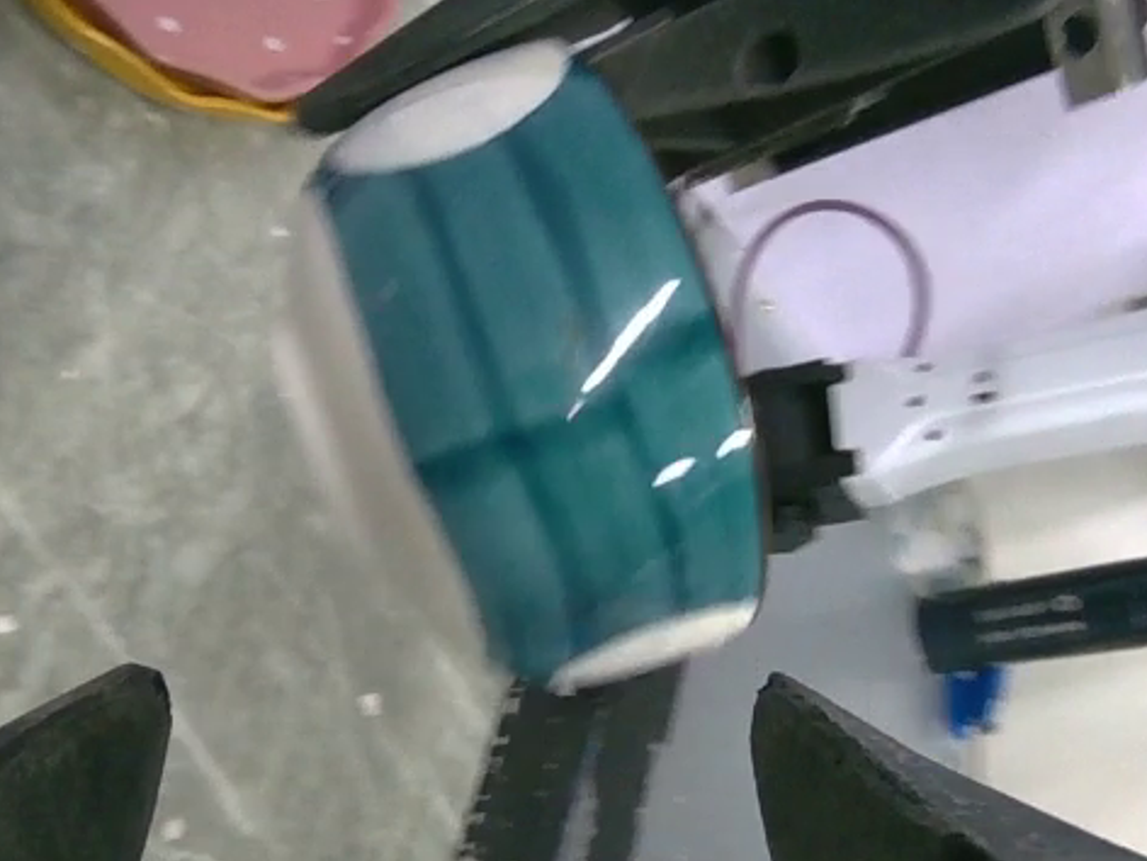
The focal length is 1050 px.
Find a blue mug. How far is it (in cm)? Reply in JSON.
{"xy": [518, 407], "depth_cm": 14.6}
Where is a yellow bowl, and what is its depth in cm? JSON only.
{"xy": [81, 35], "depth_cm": 40.2}
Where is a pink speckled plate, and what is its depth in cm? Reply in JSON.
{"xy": [253, 35], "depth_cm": 45.8}
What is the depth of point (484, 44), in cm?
17.0
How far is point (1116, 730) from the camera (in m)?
1.644
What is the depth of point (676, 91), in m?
0.168
